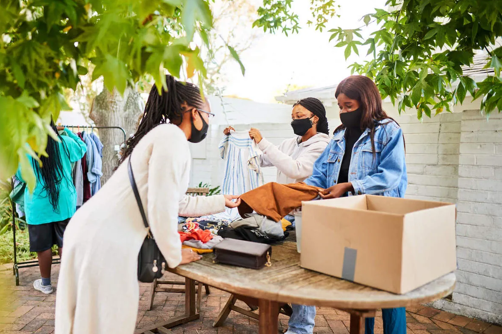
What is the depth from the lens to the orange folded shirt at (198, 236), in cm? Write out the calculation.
Edge pixels: (179, 236), (213, 236)
Physical size across the view ≈ 18.4 cm
Size in pixels = 213 - 179 = 34 px
Focal length ≈ 380 px
Distance from the camera = focal length × physical size / size in pixels = 380 × 18.4 / 34 = 205.6 cm
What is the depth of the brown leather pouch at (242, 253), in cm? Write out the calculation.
Edge pixels: (213, 249), (269, 257)
Physical size across the view ≈ 26.6 cm
Size in pixels = √((269 - 213)² + (257 - 249)²) = 57 px
Distance from the camera = focal length × physical size / size in pixels = 380 × 26.6 / 57 = 177.3 cm
